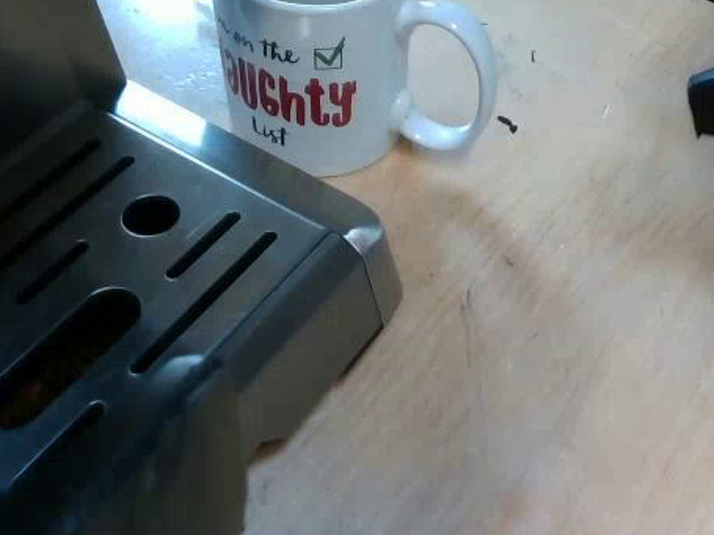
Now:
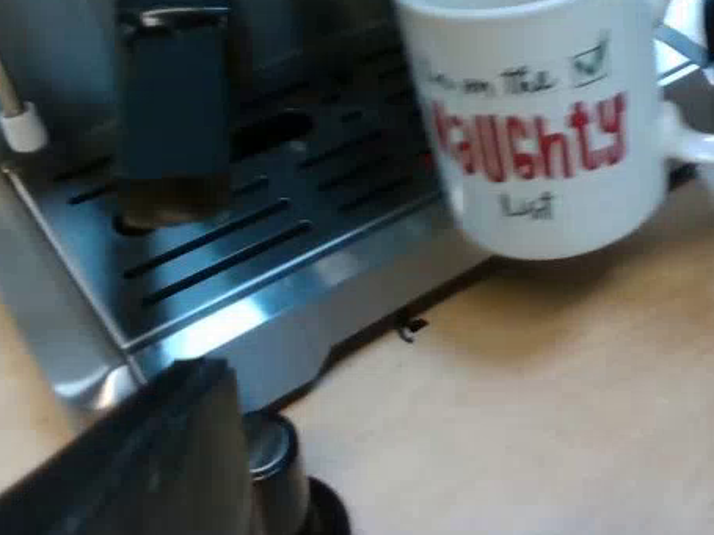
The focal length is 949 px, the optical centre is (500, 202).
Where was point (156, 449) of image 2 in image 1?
on the gripper
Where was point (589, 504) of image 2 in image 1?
out of view
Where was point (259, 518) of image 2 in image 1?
out of view
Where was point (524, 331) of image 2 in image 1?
out of view
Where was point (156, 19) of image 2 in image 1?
out of view
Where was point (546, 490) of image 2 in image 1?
out of view
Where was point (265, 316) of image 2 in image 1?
out of view
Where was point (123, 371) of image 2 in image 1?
out of view
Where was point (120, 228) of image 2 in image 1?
out of view
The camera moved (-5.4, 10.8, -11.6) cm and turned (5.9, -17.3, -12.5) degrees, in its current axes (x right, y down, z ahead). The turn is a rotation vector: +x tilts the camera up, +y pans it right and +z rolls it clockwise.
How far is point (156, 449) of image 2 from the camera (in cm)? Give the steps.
Same point in image 1: it moves with the camera, so can't triangulate
Estimated depth ≈ 9.3 cm
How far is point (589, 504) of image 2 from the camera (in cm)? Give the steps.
Same point in image 1: out of view, so can't triangulate
Estimated depth ≈ 34.5 cm
